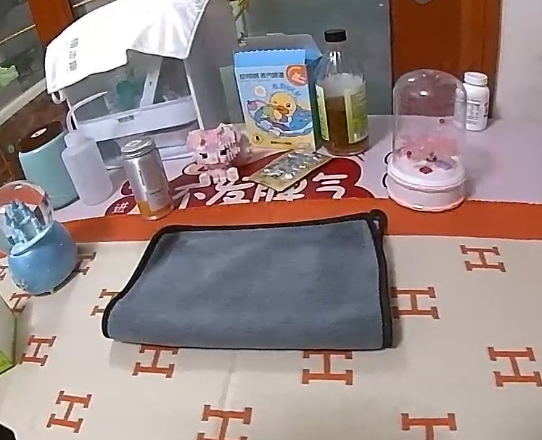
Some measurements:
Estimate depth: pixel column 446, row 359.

About 36.0 centimeters

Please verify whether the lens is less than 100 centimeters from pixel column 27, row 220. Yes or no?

Yes

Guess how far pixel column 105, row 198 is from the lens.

About 72.5 centimeters

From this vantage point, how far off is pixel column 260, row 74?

About 67.0 centimeters

